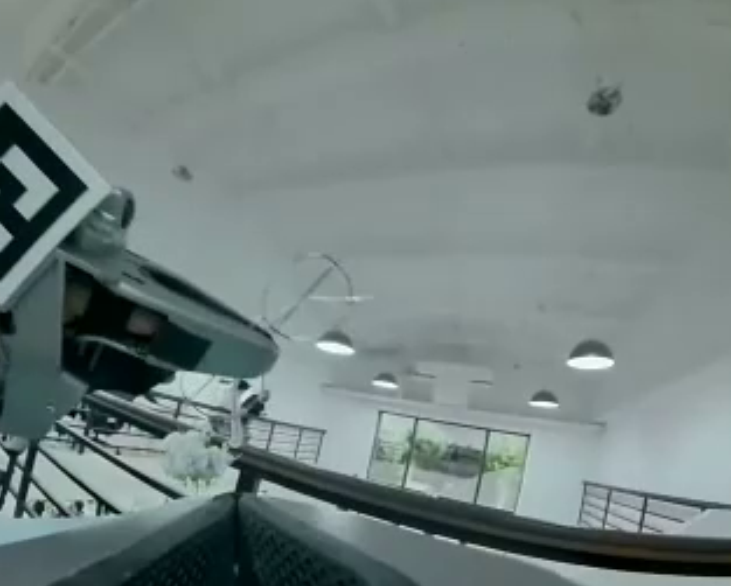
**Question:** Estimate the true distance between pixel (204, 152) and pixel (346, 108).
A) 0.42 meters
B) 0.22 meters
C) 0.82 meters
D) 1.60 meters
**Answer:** D

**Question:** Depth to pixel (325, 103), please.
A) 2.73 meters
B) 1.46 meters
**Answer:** A

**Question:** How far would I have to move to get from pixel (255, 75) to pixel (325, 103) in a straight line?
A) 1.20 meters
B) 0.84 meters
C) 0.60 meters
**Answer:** C

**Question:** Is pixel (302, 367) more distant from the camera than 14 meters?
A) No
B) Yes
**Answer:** A

